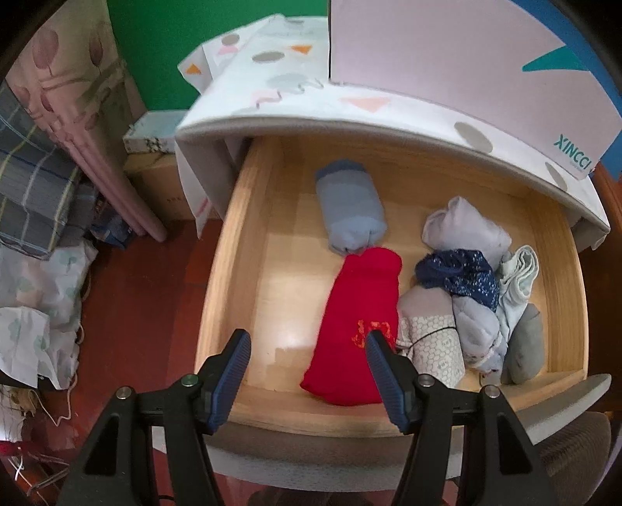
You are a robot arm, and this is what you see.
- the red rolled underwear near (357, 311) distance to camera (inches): 6.9
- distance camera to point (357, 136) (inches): 5.0
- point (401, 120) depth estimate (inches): 4.8
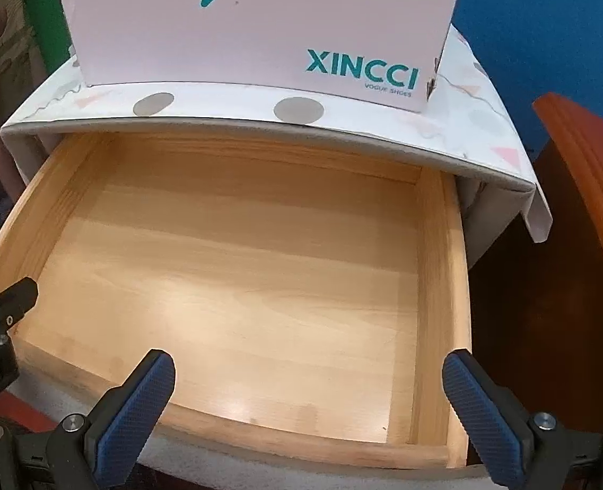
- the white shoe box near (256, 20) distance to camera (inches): 6.8
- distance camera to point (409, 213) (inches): 13.3
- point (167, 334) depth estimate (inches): 10.1
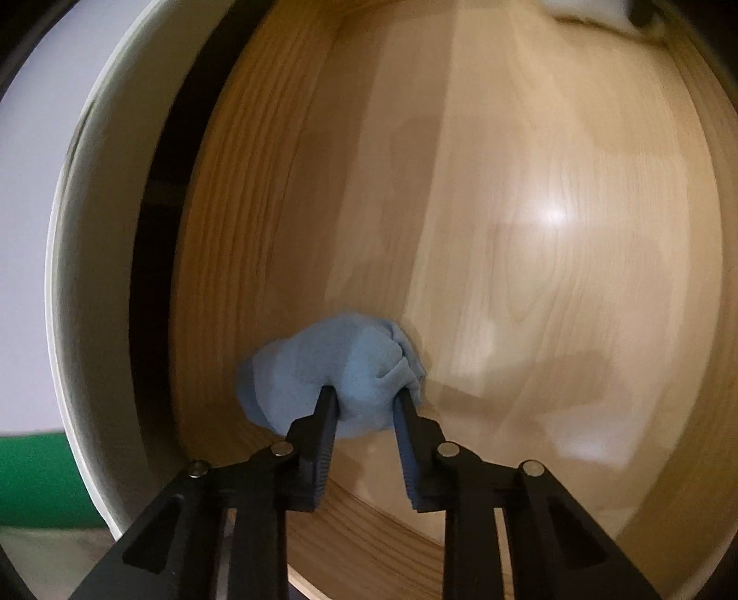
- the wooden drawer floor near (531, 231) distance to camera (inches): 4.2
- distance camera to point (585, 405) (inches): 3.6
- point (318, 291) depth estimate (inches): 7.1
